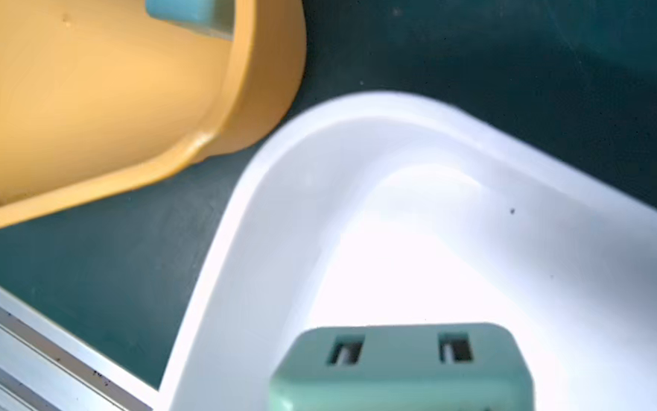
[request] Give me the range from the camera to the point at (427, 294). Report lengths in cm.
[reply] approximately 18.9 cm
[request] The point at (550, 382) is how far from the camera? Report lengths in cm.
[reply] approximately 17.5 cm
[request] Do you think the point at (459, 304) or the point at (446, 343) is closer to the camera?
[reply] the point at (446, 343)
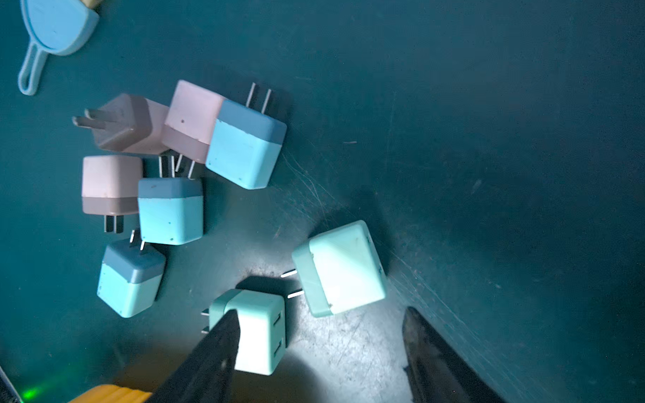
[request] Give me the range from the camera to the point at (298, 206). Report lengths in cm.
[reply] approximately 16.6 cm
[request] The point at (226, 366) is how far from the camera? Report lengths in cm.
[reply] approximately 8.8 cm
[request] Do you think the point at (389, 156) or the point at (230, 62) is closer to the camera?
[reply] the point at (389, 156)
